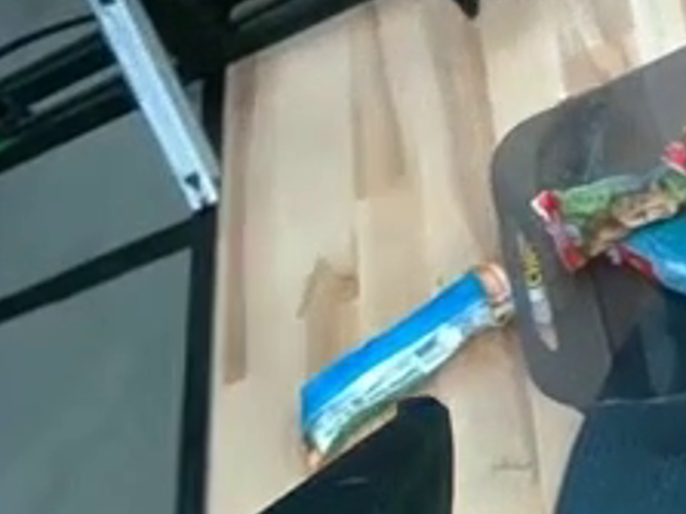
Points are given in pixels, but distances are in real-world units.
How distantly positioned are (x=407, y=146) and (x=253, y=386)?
15.7cm

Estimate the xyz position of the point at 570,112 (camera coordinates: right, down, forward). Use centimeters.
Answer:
(9.7, -6.2, 41.9)

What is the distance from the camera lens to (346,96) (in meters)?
0.624

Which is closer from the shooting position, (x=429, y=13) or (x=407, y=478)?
(x=407, y=478)

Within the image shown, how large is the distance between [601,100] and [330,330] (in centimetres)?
20.3

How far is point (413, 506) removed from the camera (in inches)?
3.26

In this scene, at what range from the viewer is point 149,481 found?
5.818 feet

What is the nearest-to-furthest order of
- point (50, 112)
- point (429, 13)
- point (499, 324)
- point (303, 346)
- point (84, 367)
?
point (499, 324) → point (303, 346) → point (429, 13) → point (50, 112) → point (84, 367)

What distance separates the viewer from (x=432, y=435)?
0.094 metres

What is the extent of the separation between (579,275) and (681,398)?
97 mm

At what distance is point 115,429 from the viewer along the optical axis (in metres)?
1.886

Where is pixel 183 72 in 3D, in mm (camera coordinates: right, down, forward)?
(-100, -122, 703)

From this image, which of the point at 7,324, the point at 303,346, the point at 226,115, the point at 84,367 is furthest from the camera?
the point at 7,324

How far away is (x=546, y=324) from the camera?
40.0cm

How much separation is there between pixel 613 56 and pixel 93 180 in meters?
1.889

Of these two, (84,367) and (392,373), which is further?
(84,367)

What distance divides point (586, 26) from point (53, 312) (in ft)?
5.774

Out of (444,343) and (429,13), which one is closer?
(444,343)

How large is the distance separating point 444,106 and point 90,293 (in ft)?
5.351

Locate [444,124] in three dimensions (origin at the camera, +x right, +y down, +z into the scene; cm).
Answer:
(5.8, -7.4, 56.6)

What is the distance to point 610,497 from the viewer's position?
1.337 ft

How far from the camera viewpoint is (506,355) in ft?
1.553

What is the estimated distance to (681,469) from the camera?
1.295 feet
